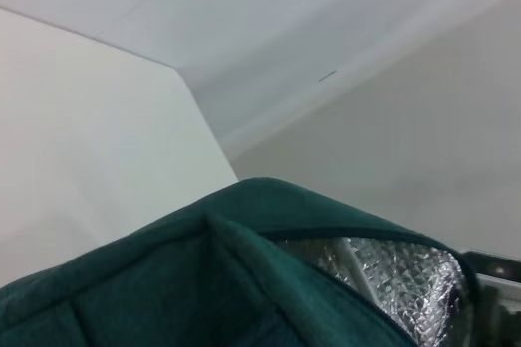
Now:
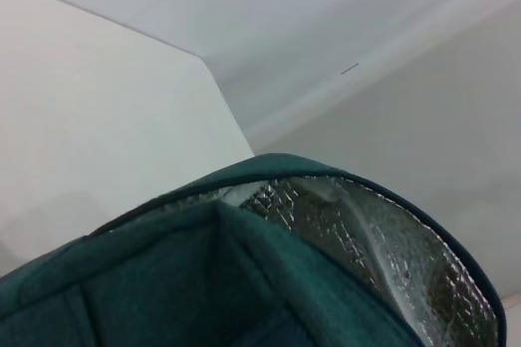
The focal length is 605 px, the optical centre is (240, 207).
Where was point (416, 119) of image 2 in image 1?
[392, 123]
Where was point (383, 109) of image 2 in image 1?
[358, 114]
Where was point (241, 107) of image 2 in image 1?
[217, 116]
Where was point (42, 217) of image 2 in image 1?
[11, 243]
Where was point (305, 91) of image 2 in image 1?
[281, 98]
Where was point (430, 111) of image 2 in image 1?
[405, 115]
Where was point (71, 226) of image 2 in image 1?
[42, 251]
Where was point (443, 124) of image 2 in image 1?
[418, 128]
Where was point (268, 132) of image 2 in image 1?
[245, 139]
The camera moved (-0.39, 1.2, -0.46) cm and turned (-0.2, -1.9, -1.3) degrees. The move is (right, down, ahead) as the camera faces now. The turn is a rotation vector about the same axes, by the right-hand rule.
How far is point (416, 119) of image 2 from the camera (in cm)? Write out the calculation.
Match in image 1: (392, 123)
Lens distortion: small
Without the rotation = (392, 123) rotated by (0.2, 1.9, 1.3) degrees = (416, 124)
Shift in y = 124 − 119 = 5 px, too small to triangulate
Depth by eye ≈ 139.3 cm
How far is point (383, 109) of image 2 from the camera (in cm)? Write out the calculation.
Match in image 1: (358, 114)
Lens distortion: small
Without the rotation = (358, 114) rotated by (0.2, 1.9, 1.3) degrees = (381, 114)
Shift in y = 114 − 109 = 5 px, too small to triangulate
Depth by eye ≈ 140.5 cm
